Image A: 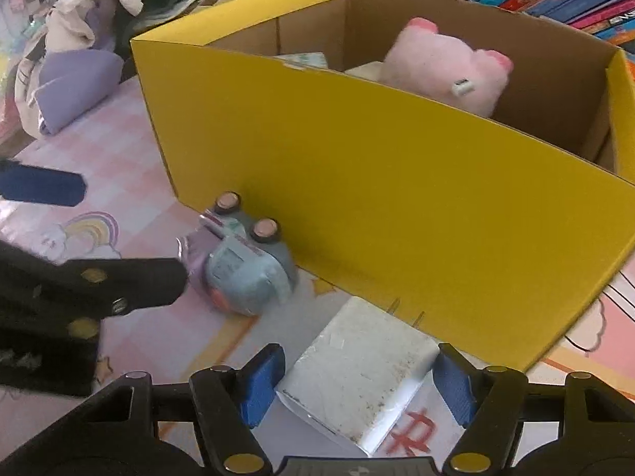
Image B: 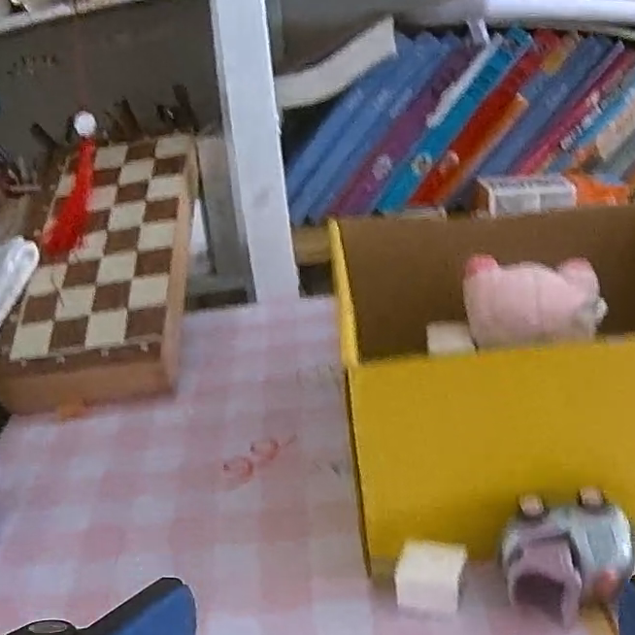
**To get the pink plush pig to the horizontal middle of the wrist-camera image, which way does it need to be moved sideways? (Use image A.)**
left

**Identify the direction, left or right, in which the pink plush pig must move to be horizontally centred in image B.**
left

